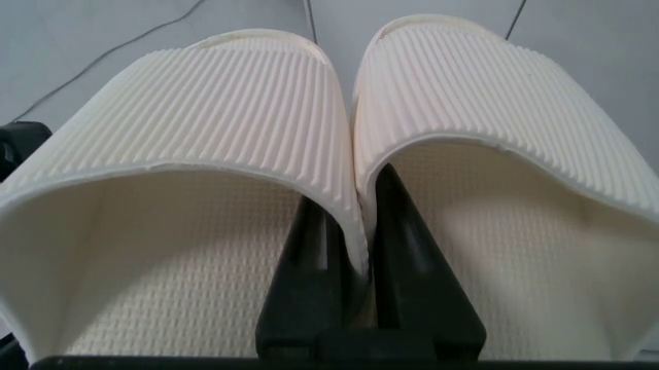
Operator: how far is it the spot at pixel <288, 24> to the spot at pixel <618, 93>
In centimetres, please. Round it.
Robot: 72 cm
Operator: From where this photo was taken, how far away is the spot at pixel <522, 27> (centimetres)? Round it.
Robot: 42 cm
Operator: dist the spot at pixel <486, 19> to the spot at pixel <598, 89> (centimetres)? Round it.
Robot: 16 cm
Operator: How much distance separates the camera from the spot at pixel <618, 93> (centimetres)? Round it.
Robot: 37 cm
